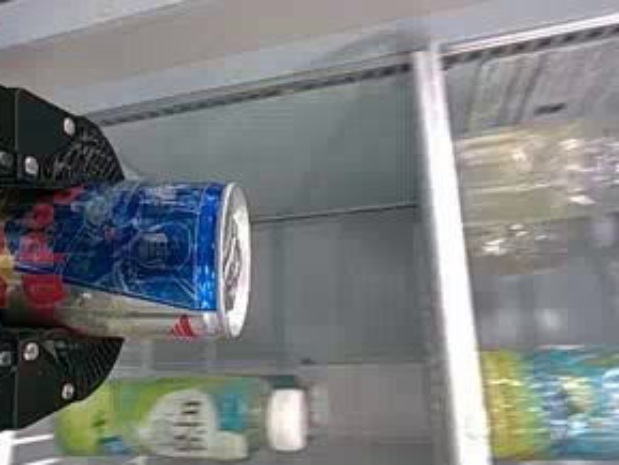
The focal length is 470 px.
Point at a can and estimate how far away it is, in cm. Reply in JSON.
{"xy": [106, 260], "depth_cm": 14.2}
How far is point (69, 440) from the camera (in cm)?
33.3
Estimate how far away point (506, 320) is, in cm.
55.1
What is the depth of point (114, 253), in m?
0.142
